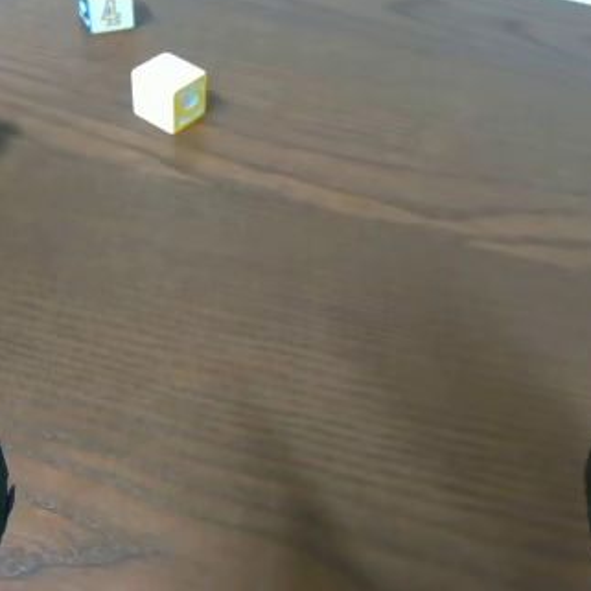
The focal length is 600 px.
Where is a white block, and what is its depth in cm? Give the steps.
Pixel: (168, 78)
Opposite edges: (131, 73), (203, 110)
Apparent span = sqrt((203 - 131)^2 + (110 - 73)^2) = 81 px
Real span: about 4.4 cm
Depth = focal length * real span / apparent span = 600 * 4.4 / 81 = 32.6 cm
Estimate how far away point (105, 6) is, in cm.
39.2
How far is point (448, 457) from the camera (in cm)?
23.4
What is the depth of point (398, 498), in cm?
22.1
